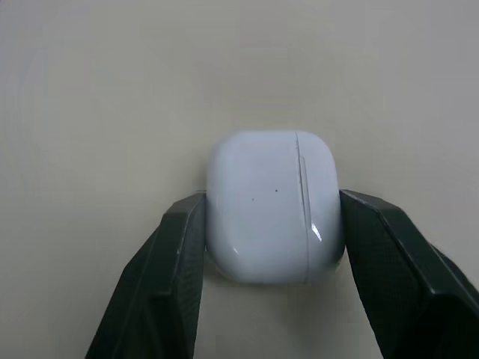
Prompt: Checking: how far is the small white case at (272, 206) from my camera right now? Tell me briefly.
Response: Along the camera's viewing axis, the small white case at (272, 206) is 3.5 in out.

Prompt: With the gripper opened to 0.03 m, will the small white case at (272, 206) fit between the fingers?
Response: no

